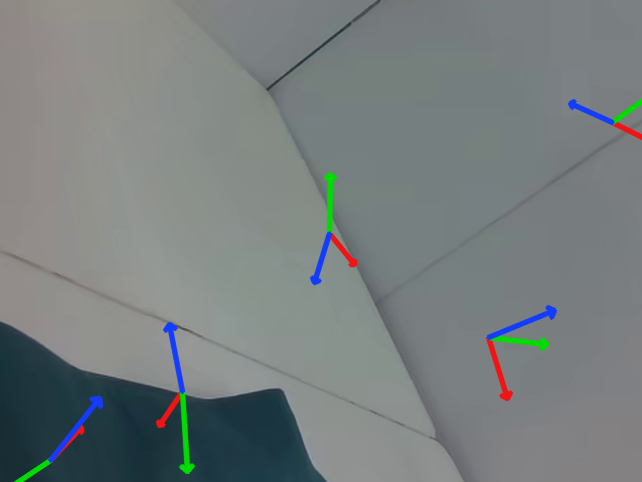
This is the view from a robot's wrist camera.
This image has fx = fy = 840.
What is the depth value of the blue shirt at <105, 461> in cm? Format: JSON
{"answer_cm": 40.0}
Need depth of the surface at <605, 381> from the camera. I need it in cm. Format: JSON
{"answer_cm": 88.7}
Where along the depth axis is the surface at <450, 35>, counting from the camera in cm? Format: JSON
{"answer_cm": 110.7}
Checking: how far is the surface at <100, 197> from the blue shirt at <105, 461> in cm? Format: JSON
{"answer_cm": 21.3}
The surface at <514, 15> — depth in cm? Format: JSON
{"answer_cm": 106.7}
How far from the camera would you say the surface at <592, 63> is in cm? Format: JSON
{"answer_cm": 99.6}
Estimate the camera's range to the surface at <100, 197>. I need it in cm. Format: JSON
{"answer_cm": 56.0}
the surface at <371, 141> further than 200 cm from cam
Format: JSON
{"answer": false}
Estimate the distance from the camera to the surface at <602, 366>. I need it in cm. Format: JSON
{"answer_cm": 89.2}
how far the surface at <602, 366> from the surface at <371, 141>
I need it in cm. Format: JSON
{"answer_cm": 41.8}
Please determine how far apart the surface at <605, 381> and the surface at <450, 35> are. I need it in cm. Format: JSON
{"answer_cm": 48.8}
